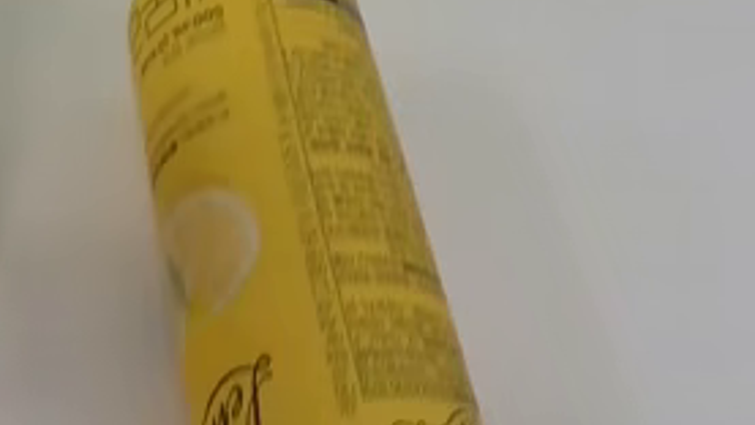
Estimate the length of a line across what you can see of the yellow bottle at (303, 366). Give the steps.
Real span ≈ 5.9 cm
Edge pixels: (187, 385), (459, 342)
Span in pixels = √((459 − 187)² + (385 − 342)²) = 275 px
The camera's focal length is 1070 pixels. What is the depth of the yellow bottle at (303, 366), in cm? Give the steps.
Depth = focal length × real span / span in pixels = 1070 × 5.9 / 275 = 23.0 cm
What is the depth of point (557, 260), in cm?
31.3
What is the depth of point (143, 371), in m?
0.274
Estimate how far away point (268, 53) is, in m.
0.251
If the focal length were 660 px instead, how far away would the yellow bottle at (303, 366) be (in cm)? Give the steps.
Depth = focal length × real span / span in pixels = 660 × 5.9 / 275 = 14.2 cm
